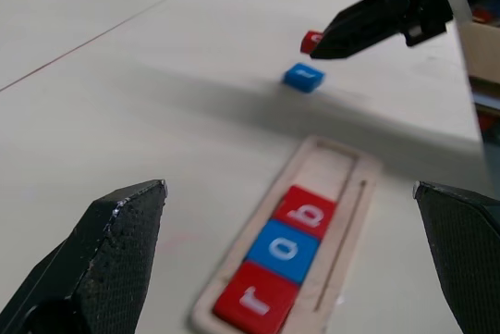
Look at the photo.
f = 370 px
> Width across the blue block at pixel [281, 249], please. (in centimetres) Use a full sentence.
To grasp the blue block at pixel [281, 249], the gripper must open about 3.1 cm.
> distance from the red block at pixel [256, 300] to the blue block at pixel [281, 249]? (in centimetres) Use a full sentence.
Taking depth into account, the red block at pixel [256, 300] and the blue block at pixel [281, 249] are 3.3 cm apart.
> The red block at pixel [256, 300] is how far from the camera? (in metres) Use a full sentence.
In this image, the depth of the red block at pixel [256, 300] is roughly 0.168 m.
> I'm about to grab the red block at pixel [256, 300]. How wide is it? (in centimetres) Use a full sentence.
Side to side, the width of the red block at pixel [256, 300] is about 3.0 cm.
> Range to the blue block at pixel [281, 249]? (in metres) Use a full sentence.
The z-distance from the camera to the blue block at pixel [281, 249] is 0.192 m.
